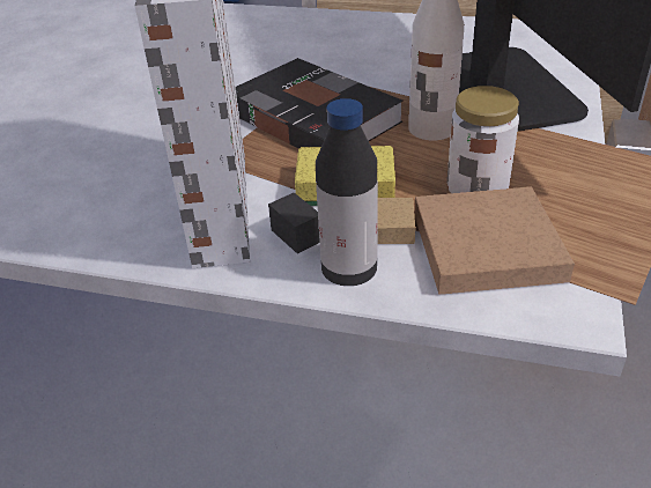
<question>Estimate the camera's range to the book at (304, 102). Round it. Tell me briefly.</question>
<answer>Roughly 35 inches.</answer>
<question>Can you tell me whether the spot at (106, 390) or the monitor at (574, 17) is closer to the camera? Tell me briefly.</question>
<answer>Closer: the monitor at (574, 17)</answer>
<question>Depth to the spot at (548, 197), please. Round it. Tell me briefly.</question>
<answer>Somewhere near 30 inches.</answer>
